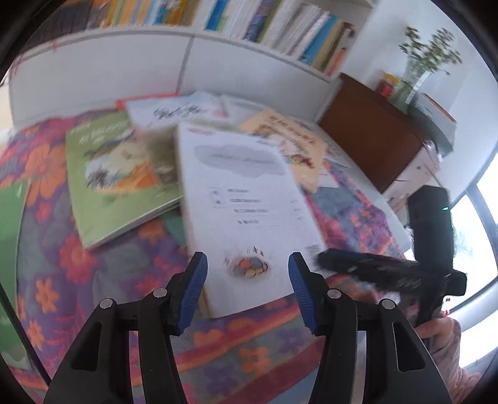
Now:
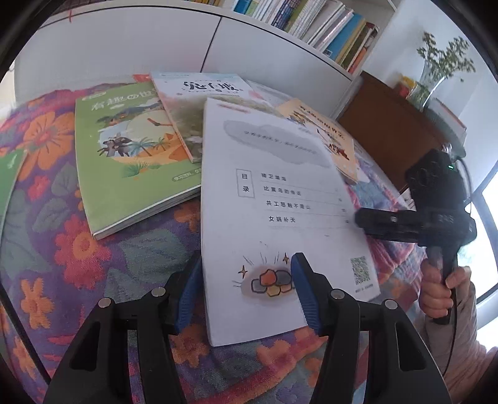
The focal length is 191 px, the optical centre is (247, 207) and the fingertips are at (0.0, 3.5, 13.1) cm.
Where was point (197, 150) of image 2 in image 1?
[164, 178]
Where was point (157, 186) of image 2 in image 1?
[126, 211]
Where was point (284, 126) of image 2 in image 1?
[244, 144]
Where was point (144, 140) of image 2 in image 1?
[118, 173]
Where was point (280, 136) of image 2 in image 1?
[240, 154]
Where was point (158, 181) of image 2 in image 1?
[128, 206]
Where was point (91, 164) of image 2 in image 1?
[81, 194]
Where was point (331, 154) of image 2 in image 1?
[290, 166]
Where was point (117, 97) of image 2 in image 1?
[99, 129]
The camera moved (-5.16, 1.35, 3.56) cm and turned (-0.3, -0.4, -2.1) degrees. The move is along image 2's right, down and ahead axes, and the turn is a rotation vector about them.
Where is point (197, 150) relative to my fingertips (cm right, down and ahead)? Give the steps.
Same point in image 1: (164, 178)
Lens distortion: too large to triangulate
Estimated depth ≈ 14.8 cm
Right of the camera ≈ -4.0 cm
Down from the camera ≈ -4.7 cm
Offset = (right, down, depth) - fingertips = (-4.0, -4.7, 14.8) - (0.0, 3.5, 13.1) = (-4.0, -8.2, 1.7) cm
Between the fingers? no
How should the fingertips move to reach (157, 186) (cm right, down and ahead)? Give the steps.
Same point in image 1: (126, 211)
Lens distortion: too large to triangulate
Estimated depth ≈ 12.0 cm
Right of the camera ≈ -6.2 cm
Down from the camera ≈ -1.4 cm
Offset = (right, down, depth) - fingertips = (-6.2, -1.4, 12.0) - (0.0, 3.5, 13.1) = (-6.2, -4.9, -1.1) cm
Between the fingers? no
